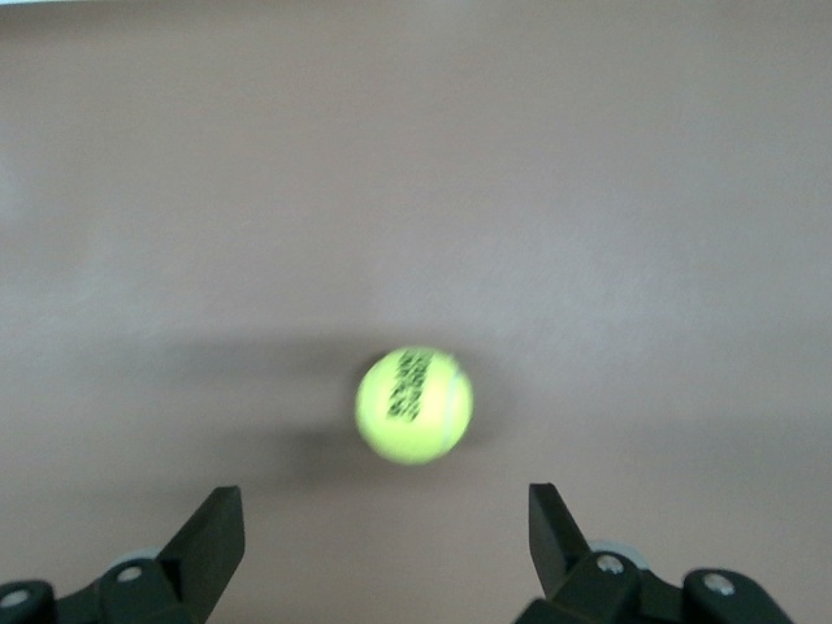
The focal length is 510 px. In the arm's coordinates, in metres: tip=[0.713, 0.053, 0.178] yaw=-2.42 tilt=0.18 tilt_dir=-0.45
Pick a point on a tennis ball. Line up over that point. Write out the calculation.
Tennis ball: pixel (414, 402)
Where the gripper would land: (413, 431)
Error right in the picture ≈ 0.001 m
Error up in the picture ≈ 0.016 m
Picture right, in the arm's axes = (cos(yaw), sin(yaw)) = (cos(-2.42), sin(-2.42)) = (-0.751, -0.661)
Picture up, in the arm's axes = (-sin(yaw), cos(yaw)) = (0.661, -0.751)
Move = error right × picture right + error up × picture up = 0.001 × (-0.751, -0.661) + 0.016 × (0.661, -0.751) = (0.010, -0.013) m
Target = tip + move = (0.713, 0.053) + (0.010, -0.013) = (0.723, 0.040) m
Distance to move = √(0.010² + (-0.013)²) = 0.016 m
Already lined up (within 0.02 m)? 0.016 < 0.02, so yes
